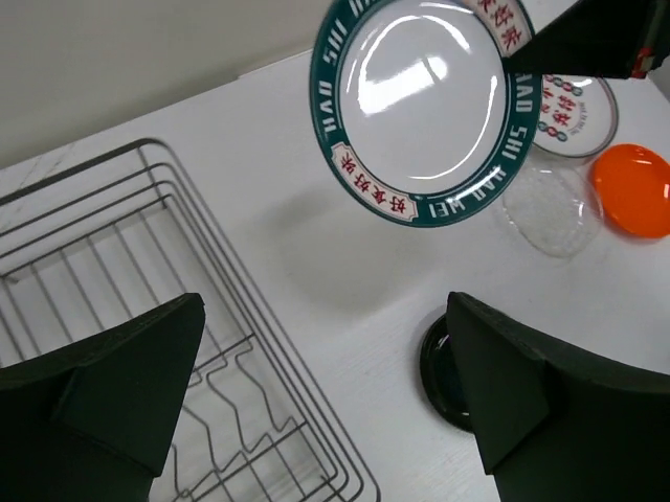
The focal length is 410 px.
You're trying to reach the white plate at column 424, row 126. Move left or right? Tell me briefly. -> Right for the white plate at column 424, row 126.
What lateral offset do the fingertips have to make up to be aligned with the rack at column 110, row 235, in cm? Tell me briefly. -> I'd say 25.6 cm to the left.
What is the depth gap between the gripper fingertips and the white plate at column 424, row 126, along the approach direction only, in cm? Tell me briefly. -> 20.8 cm from the fingertips.
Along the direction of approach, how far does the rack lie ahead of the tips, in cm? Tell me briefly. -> Something like 23.4 cm.
